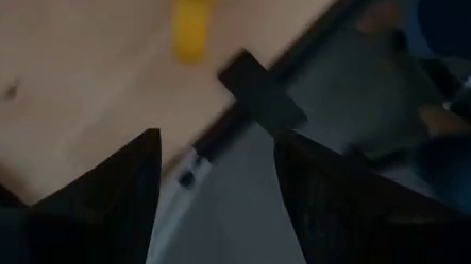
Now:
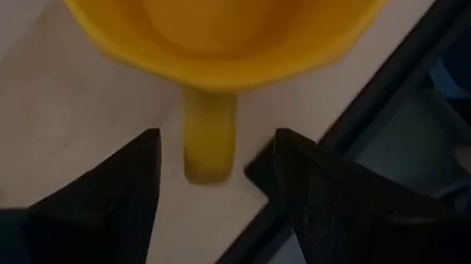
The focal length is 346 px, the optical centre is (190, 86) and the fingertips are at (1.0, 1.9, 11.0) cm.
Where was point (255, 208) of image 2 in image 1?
[224, 101]
